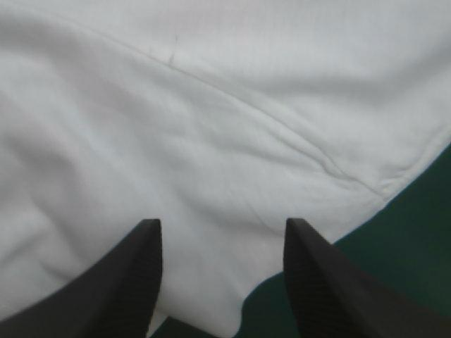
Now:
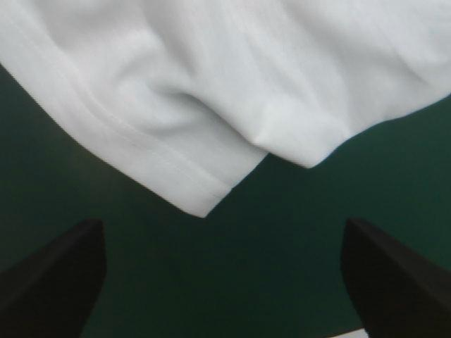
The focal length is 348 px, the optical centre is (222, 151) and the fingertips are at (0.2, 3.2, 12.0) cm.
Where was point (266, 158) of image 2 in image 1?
[166, 321]
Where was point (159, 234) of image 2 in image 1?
out of view
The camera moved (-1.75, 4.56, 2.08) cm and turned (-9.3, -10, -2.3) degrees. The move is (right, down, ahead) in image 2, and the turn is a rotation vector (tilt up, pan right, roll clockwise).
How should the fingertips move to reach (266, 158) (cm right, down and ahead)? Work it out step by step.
Match in image 1: (166, 321)
Lens distortion: small
With the camera's turn undone = (166, 321) rotated by (9.3, 10, 2.3) degrees = (224, 253)
Shift in y = 253 - 158 = 95 px
Pixels from centre = 253 - 151 = 102 px
Depth = (focal length · move down - pixels from centre · move ahead) / shift = (348 · 4.56 - 102 · 2.08) / 95 = (1586.88 - 212.16) / 95 = 1374.72 / 95 = 14.5 cm
Right of the camera = (x - centre x) · depth / focal length = (266 - 222) · 14.5 / 348 = 1.8 cm
Down from the camera = (y - centre y) · depth / focal length = (158 - 151) · 14.5 / 348 = 0.3 cm
Offset = (right, down, depth) - fingertips = (1.8, 0.3, 14.5) - (0.2, 3.2, 12.0) = (1.6, -2.9, 2.5) cm
Between the fingers? no
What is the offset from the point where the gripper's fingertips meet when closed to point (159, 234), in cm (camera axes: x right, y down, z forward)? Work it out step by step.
Match in image 1: out of view, so can't triangulate
Depth ≈ 17.0 cm
Right of the camera = (x - centre x) · depth / focal length = (159 - 222) · 17.0 / 348 = -3.1 cm
Down from the camera = (y - centre y) · depth / focal length = (234 - 151) · 17.0 / 348 = 4.1 cm
Offset = (right, down, depth) - fingertips = (-3.1, 4.1, 17.0) - (0.2, 3.2, 12.0) = (-3.3, 0.9, 5.0) cm
Between the fingers? no
